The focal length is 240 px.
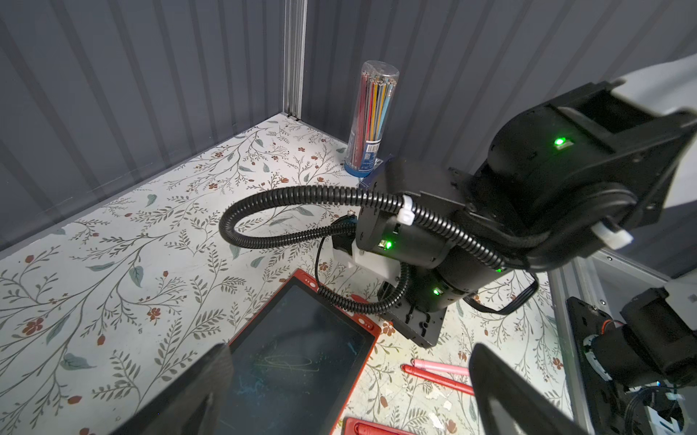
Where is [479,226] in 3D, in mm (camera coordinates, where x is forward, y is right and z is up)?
(143, 77, -5)

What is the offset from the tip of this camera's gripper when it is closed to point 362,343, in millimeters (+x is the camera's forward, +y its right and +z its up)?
(215, 17, -100)

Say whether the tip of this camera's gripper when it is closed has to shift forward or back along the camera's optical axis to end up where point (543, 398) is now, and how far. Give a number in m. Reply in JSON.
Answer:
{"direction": "back", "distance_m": 0.028}

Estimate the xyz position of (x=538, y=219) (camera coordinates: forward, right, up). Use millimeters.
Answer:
(134, 105, -1)

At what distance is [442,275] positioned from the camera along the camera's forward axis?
191 millimetres

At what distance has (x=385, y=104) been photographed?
0.449m

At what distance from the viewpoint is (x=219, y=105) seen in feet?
1.699

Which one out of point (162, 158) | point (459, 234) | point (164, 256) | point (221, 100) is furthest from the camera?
point (221, 100)

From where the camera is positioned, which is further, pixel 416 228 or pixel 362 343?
pixel 362 343

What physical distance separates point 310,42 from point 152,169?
44.9cm

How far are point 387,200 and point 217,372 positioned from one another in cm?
10.3

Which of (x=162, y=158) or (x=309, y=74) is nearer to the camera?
(x=162, y=158)

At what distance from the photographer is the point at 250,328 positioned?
293 mm

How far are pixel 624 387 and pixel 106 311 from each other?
66.4 cm

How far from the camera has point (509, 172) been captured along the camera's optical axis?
15.2 centimetres

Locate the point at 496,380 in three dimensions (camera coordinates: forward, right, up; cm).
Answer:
(7.8, 4.7, -4.9)

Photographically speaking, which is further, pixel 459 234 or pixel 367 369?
pixel 367 369

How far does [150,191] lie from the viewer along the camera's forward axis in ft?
1.316

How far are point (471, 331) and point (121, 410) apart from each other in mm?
412

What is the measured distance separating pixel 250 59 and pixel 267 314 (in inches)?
20.02

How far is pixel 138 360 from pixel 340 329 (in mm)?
219

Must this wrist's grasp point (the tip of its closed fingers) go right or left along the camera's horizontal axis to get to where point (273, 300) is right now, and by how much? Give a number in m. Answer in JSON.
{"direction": "left", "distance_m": 0.098}

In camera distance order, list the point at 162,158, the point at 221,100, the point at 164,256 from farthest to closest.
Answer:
the point at 221,100 > the point at 162,158 > the point at 164,256

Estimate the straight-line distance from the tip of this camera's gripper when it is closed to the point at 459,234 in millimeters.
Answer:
82

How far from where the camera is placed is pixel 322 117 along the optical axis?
0.704 metres

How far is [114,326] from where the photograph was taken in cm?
26.9

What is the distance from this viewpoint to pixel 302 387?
267 mm
